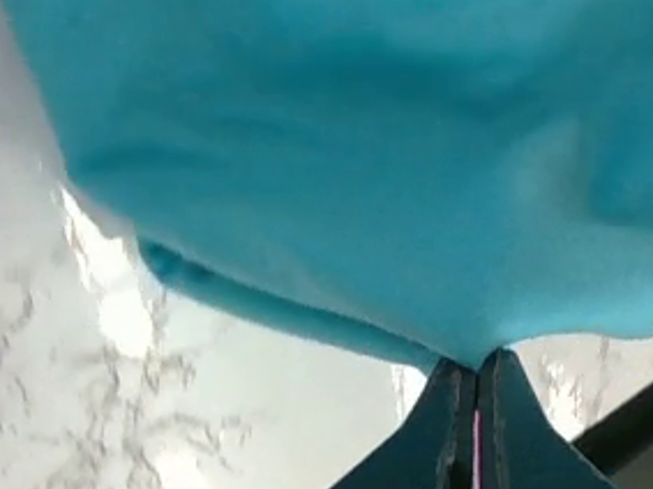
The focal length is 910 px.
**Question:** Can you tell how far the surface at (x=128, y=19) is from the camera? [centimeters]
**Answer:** 21.3 cm

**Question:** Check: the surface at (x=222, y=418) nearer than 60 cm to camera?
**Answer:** yep

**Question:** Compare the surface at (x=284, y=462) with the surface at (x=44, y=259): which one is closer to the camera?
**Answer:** the surface at (x=44, y=259)

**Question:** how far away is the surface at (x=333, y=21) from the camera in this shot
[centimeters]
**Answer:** 23.3 cm

